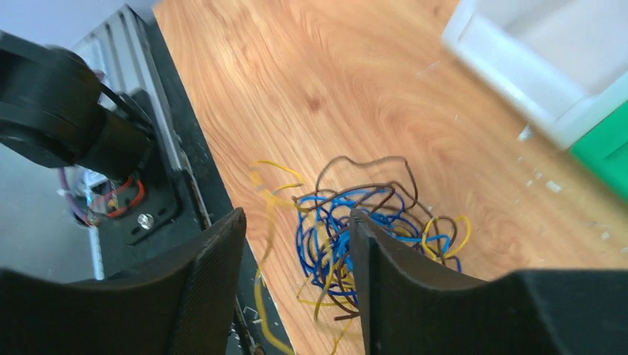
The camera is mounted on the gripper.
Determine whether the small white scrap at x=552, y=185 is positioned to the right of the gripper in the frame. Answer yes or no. Yes.
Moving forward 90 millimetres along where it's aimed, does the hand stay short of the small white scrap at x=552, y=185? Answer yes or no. No.
